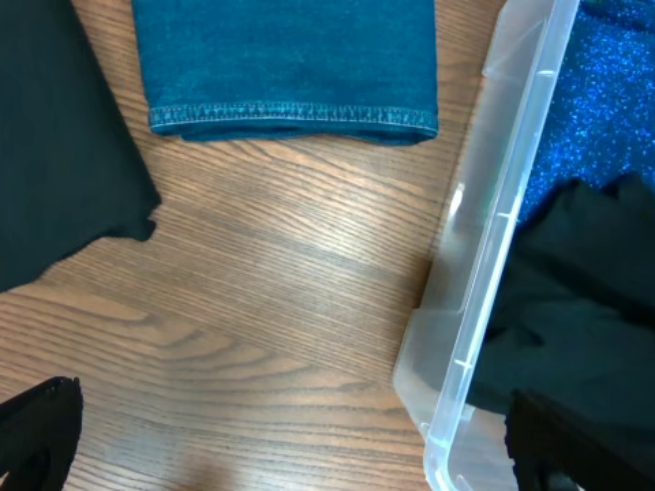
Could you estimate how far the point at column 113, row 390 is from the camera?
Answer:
33.2 cm.
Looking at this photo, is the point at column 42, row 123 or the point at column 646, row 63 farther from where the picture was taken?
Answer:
The point at column 646, row 63.
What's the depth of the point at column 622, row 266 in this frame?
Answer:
34.9 cm.
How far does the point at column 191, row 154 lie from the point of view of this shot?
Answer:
34.5 cm.
